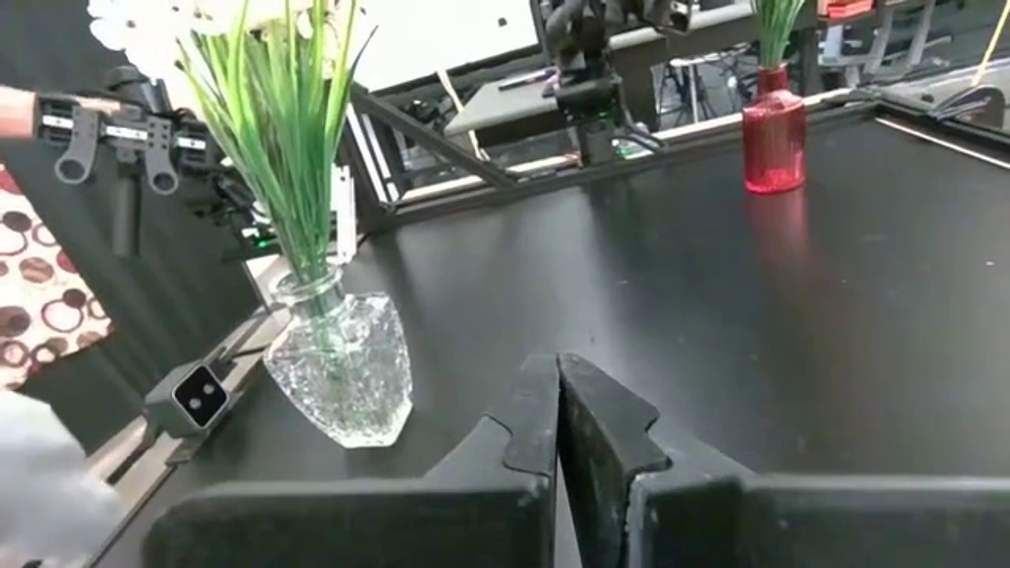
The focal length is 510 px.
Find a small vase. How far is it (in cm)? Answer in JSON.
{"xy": [335, 357], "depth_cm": 30.5}
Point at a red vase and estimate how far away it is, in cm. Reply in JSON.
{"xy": [777, 111], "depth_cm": 50.8}
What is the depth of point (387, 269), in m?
0.634
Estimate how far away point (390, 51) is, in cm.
293.1
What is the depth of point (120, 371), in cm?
209.6
